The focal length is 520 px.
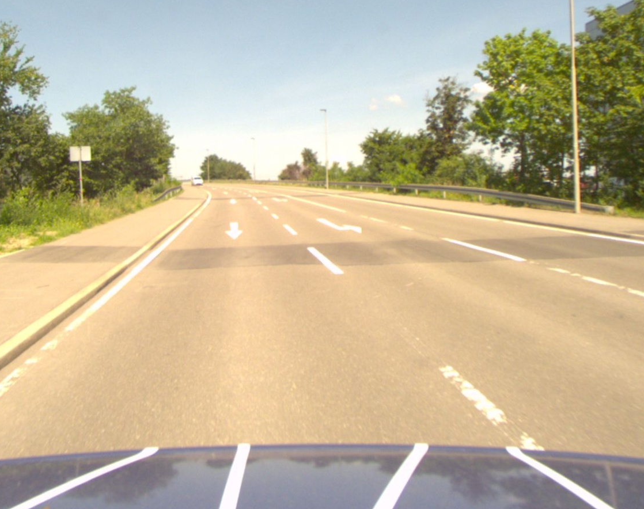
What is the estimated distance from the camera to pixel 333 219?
2041 centimetres

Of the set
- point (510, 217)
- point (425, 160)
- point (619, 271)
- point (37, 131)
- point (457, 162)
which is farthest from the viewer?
point (425, 160)

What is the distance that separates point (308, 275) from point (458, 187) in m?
21.3

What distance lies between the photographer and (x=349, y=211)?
25283 mm

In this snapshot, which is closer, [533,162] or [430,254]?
[430,254]

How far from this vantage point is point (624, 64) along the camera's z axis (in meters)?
18.4

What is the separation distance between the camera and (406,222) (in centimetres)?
1867

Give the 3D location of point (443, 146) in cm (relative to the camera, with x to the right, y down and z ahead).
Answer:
(748, -701, 3427)

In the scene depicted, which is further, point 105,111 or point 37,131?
point 105,111

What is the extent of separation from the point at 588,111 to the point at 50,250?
64.9ft

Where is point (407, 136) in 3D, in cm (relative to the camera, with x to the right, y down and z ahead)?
(714, -1048, 4647)

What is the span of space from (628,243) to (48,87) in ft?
58.5

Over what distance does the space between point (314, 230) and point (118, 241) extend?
20.0ft

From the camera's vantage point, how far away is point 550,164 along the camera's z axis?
23.1 meters

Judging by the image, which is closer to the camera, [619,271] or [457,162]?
[619,271]

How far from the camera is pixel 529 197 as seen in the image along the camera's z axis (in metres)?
22.6

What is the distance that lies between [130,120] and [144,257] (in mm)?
30687

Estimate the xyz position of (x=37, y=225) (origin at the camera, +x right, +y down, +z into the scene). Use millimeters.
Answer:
(-8746, -845, 14974)

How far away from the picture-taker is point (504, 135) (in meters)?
26.4

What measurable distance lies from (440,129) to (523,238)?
21918mm

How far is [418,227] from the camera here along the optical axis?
1694 centimetres

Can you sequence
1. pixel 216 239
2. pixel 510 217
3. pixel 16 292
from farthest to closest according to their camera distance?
pixel 510 217 > pixel 216 239 > pixel 16 292

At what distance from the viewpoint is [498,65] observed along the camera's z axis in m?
25.6
